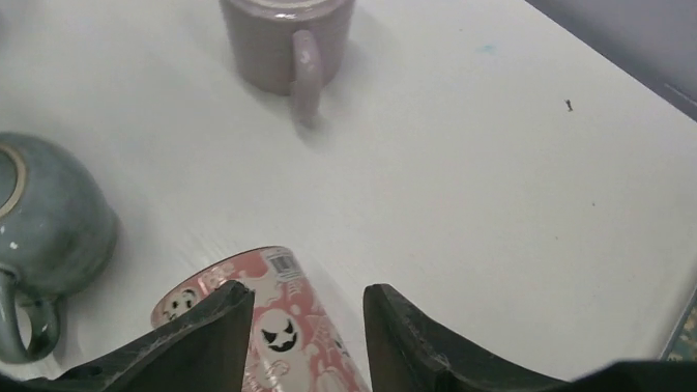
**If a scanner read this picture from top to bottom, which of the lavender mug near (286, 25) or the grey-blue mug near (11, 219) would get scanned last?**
the grey-blue mug

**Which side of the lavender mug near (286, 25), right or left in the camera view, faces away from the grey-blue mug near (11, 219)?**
right

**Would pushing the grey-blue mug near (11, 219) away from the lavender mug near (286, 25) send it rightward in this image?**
no

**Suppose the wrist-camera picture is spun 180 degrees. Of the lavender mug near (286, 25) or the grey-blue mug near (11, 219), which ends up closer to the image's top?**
the grey-blue mug

